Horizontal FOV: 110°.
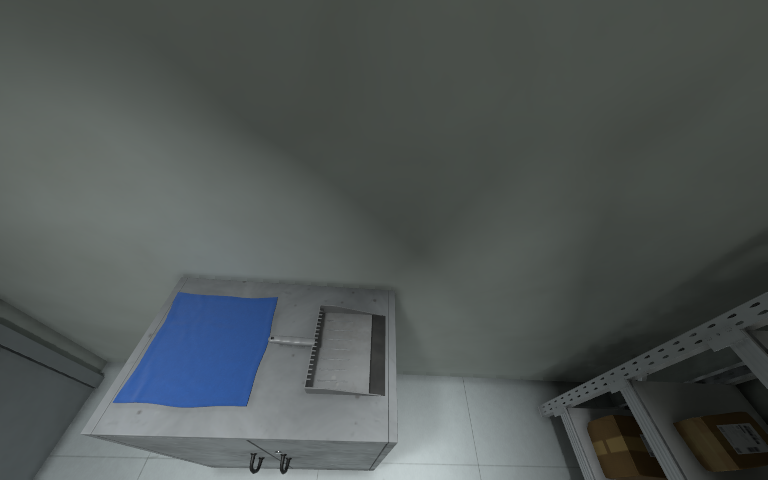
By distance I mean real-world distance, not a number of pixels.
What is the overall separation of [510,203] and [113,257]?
1.220 metres

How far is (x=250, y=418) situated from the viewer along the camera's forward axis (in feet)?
2.258

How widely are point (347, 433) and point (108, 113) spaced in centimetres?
88.7

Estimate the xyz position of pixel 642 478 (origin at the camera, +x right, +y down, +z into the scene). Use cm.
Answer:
(106.3, 98.1, 112.0)

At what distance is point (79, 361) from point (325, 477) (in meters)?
1.374

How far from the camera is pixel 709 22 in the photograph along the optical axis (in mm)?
438

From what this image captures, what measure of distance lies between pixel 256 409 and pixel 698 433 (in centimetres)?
142.0

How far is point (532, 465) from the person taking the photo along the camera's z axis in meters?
1.406

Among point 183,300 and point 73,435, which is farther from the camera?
point 73,435

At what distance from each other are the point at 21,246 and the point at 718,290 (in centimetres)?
233.5

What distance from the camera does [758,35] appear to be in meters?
0.449

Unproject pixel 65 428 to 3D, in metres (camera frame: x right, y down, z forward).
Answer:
(-1.537, 0.910, 1.314)

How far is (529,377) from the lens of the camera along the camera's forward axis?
167.1cm

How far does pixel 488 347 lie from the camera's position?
1.356 metres

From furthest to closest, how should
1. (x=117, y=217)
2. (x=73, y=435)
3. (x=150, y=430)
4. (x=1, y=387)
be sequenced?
(x=73, y=435) → (x=1, y=387) → (x=117, y=217) → (x=150, y=430)

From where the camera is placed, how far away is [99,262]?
35.30 inches

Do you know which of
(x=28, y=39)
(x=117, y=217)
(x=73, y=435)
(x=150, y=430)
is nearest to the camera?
(x=28, y=39)

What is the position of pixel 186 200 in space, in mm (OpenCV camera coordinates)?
(-513, -103, 708)

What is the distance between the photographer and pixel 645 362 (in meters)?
1.024

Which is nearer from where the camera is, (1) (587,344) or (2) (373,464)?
(2) (373,464)

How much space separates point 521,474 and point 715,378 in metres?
0.970

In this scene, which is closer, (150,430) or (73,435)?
(150,430)

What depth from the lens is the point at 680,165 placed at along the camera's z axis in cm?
62.2
